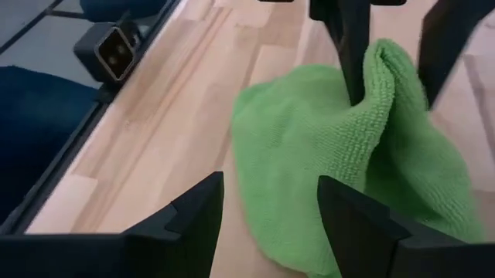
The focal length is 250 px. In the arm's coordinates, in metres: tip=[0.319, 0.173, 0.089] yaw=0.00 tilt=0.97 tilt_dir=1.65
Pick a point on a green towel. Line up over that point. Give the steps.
Green towel: at (372, 144)
Going straight down, the gripper lands at: (275, 228)
Error right in the picture ≈ 0.046 m
Error up in the picture ≈ 0.016 m
Picture right, in the arm's axes = (cos(yaw), sin(yaw)) = (cos(0.00), sin(0.00)) = (1.000, 0.000)
Picture up, in the arm's axes = (-sin(yaw), cos(yaw)) = (0.000, 1.000)
Move = error right × picture right + error up × picture up = 0.046 × (1.000, 0.000) + 0.016 × (0.000, 1.000) = (0.046, 0.016) m
Target = tip + move = (0.319, 0.173) + (0.046, 0.016) = (0.365, 0.189) m
Distance to move = √(0.046² + 0.016²) = 0.049 m
Lined up before moving (within 0.02 m)? 0.049 ≥ 0.02, so no
